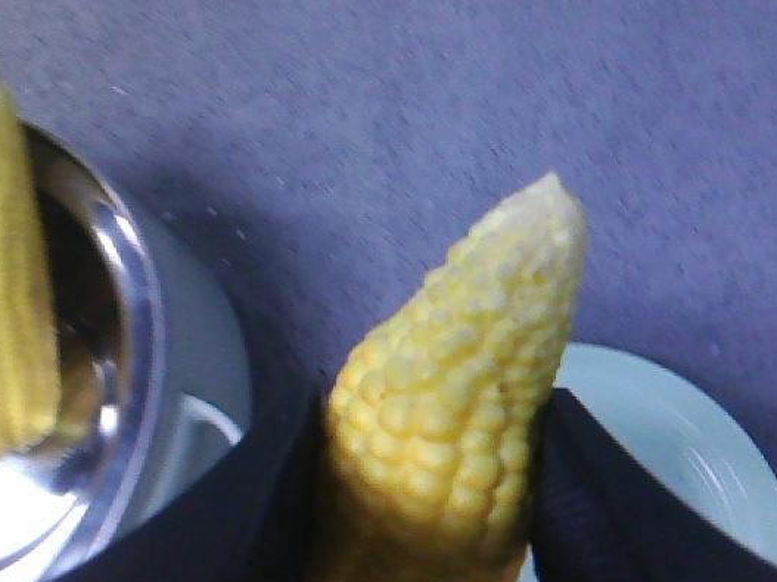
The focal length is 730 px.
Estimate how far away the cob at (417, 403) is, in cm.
10.7
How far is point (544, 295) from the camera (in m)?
0.105
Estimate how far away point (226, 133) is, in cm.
43.7
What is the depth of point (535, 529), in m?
0.111
